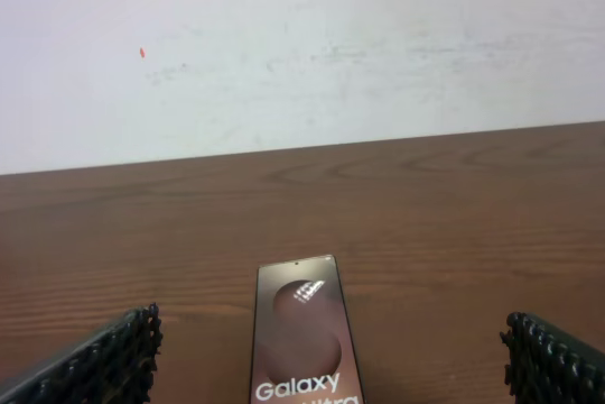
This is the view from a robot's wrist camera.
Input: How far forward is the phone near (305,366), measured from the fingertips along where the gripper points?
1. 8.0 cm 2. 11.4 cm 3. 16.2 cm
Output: 2
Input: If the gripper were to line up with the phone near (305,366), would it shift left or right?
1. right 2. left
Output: 2
